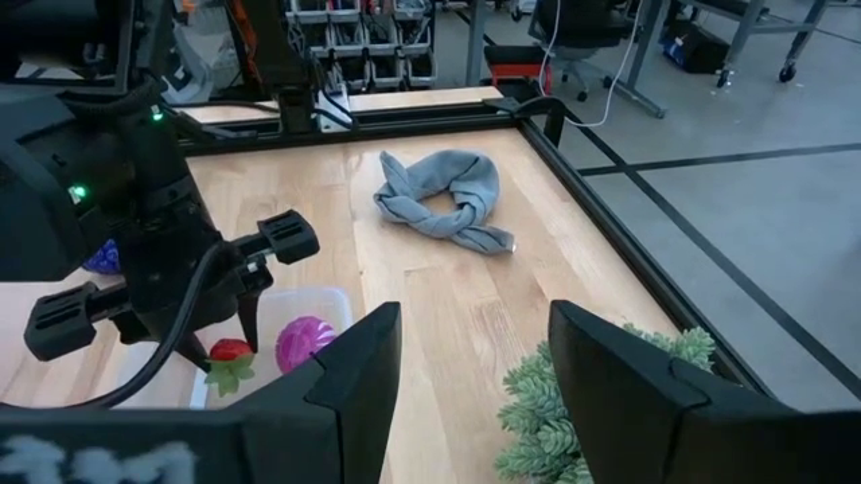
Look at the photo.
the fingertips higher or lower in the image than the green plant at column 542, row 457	higher
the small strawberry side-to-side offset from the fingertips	left by 0.166 m
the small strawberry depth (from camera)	0.333 m
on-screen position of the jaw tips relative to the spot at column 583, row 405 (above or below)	above
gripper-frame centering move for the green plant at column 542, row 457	right by 0.049 m; down by 0.138 m
